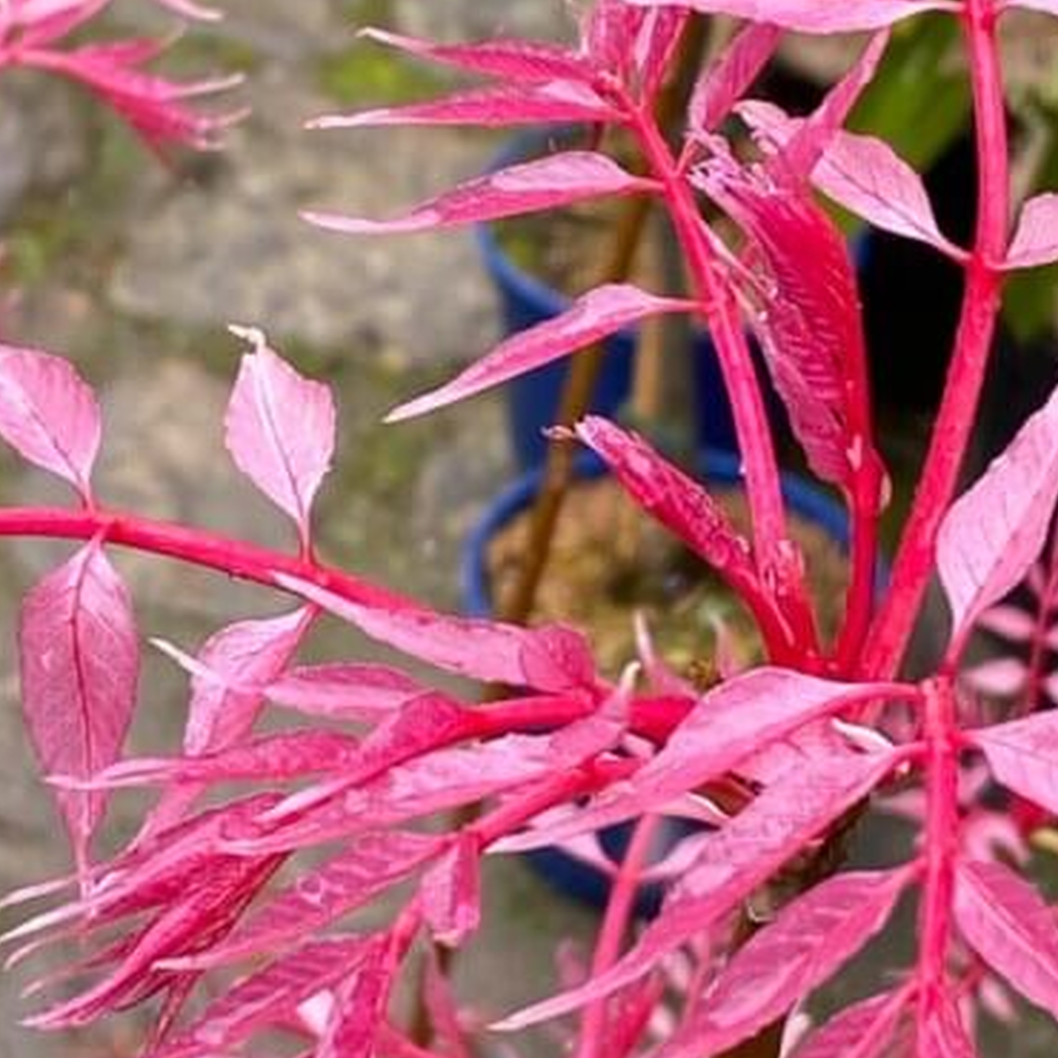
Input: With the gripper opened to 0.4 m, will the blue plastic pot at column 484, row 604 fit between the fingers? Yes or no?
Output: Yes
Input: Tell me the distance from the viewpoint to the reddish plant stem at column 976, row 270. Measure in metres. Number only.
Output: 0.77
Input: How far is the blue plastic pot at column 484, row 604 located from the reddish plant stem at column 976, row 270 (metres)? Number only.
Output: 1.14
